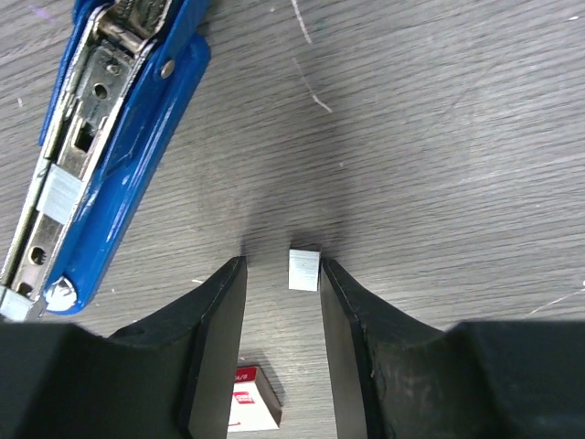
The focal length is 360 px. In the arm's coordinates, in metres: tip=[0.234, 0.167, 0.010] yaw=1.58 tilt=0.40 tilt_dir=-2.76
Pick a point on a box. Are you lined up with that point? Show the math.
Box: pixel (257, 412)
Going straight down, the gripper lands at: (283, 262)
Offset right in the image ≈ -0.014 m
Offset up in the image ≈ -0.090 m
Image right, in the arm's axes = (cos(yaw), sin(yaw)) = (cos(1.58), sin(1.58)) = (-0.009, 1.000)
Image up, in the arm's axes = (-sin(yaw), cos(yaw)) = (-1.000, -0.009)
Move = offset right × image right + offset up × image up = -0.014 × (-0.009, 1.000) + (-0.090) × (-1.000, -0.009) = (0.090, -0.013) m
Target = tip + move = (0.234, 0.167) + (0.090, -0.013) = (0.324, 0.154) m
Length of the move = √(0.090² + (-0.013)²) = 0.091 m
Lined up (within 0.02 m)? 0.091 ≥ 0.02, so no
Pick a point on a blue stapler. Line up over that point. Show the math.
Blue stapler: pixel (134, 61)
Going straight down, the gripper lands at: (283, 262)
Offset right in the image ≈ -0.033 m
Offset up in the image ≈ 0.080 m
Image right, in the arm's axes = (cos(yaw), sin(yaw)) = (cos(1.58), sin(1.58)) = (-0.009, 1.000)
Image up, in the arm's axes = (-sin(yaw), cos(yaw)) = (-1.000, -0.009)
Move = offset right × image right + offset up × image up = -0.033 × (-0.009, 1.000) + 0.080 × (-1.000, -0.009) = (-0.080, -0.034) m
Target = tip + move = (0.234, 0.167) + (-0.080, -0.034) = (0.154, 0.133) m
Length of the move = √((-0.080)² + (-0.034)²) = 0.087 m
Already lined up (within 0.02 m)? 0.087 ≥ 0.02, so no
